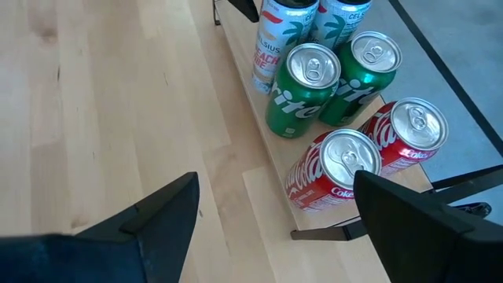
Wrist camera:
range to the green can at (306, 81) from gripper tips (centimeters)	16
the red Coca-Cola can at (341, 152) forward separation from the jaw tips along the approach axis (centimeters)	11
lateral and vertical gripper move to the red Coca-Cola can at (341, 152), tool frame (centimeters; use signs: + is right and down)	[7, 3]
